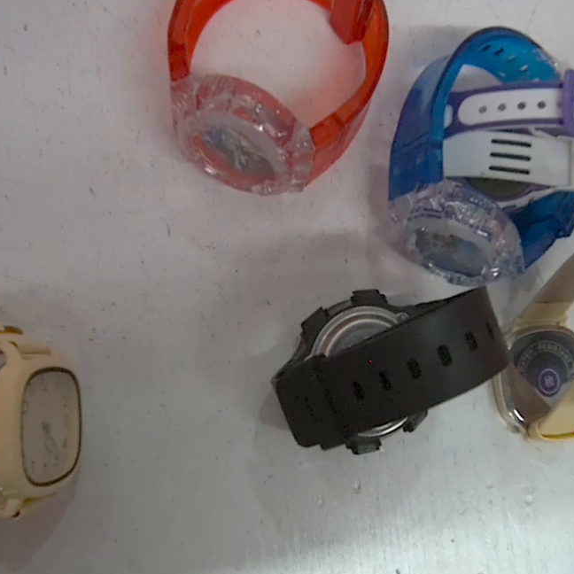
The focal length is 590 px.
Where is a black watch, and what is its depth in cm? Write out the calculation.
Pixel: (387, 366)
Edges: (282, 411), (491, 306)
Size in pixels = sqrt((491 - 282)^2 + (411 - 306)^2) = 234 px
Physical size: about 5.9 cm
Distance from the camera = focal length * physical size / size in pixels = 590 * 5.9 / 234 = 14.9 cm
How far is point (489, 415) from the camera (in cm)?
20.7
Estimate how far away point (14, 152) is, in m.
0.175
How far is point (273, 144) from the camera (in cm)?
16.1
